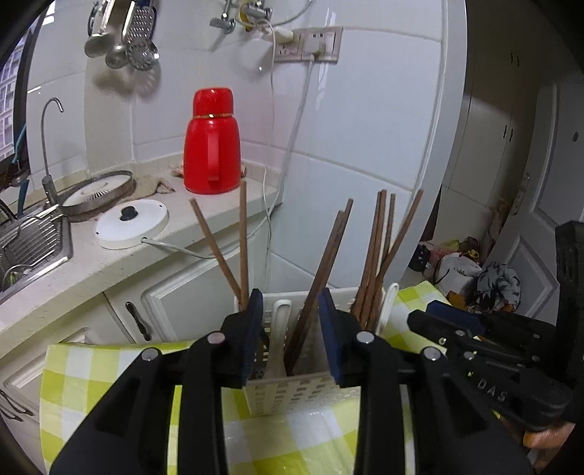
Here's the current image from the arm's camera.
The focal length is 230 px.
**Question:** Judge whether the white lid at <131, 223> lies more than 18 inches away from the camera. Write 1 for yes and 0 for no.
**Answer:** 0

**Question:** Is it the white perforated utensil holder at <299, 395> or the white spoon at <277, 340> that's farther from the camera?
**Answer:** white spoon

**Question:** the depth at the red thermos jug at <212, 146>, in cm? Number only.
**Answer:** 39.1

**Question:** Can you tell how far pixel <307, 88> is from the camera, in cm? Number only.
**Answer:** 39.9

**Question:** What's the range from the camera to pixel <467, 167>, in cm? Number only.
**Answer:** 148.6

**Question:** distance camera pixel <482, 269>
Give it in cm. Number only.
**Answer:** 121.0

